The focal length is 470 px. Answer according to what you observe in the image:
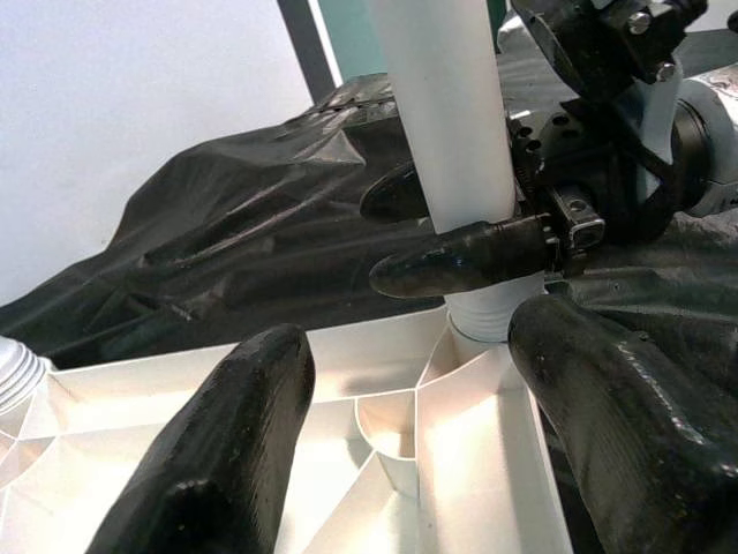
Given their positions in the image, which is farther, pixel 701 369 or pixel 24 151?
pixel 24 151

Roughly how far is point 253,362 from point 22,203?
1.815ft

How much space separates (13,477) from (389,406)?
8.19 inches

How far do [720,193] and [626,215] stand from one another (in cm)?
4.0

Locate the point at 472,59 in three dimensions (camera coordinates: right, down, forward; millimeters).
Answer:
(31, -70, 148)

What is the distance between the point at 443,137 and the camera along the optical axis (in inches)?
6.40

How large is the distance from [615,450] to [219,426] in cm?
5.6

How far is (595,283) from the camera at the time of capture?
0.269 metres

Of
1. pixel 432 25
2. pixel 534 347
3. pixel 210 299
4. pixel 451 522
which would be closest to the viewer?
pixel 534 347

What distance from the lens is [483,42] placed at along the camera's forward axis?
0.148 meters

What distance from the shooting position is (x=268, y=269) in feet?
1.215

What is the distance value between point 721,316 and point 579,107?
0.422 ft

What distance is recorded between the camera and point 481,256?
0.176 m

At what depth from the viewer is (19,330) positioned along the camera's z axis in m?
0.393

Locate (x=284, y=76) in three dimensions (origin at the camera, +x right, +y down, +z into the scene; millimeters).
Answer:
(-156, -346, 795)

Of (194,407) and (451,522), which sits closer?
(194,407)

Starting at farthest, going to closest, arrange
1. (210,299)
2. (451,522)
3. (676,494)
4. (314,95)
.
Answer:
(314,95) → (210,299) → (451,522) → (676,494)

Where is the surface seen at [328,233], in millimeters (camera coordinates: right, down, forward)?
(-39, -37, 387)

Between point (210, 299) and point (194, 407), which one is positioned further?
point (210, 299)

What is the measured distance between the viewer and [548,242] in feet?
0.579

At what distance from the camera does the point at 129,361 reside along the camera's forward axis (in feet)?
0.865

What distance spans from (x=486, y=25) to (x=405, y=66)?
0.092 ft

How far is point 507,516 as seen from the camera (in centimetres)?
18.1
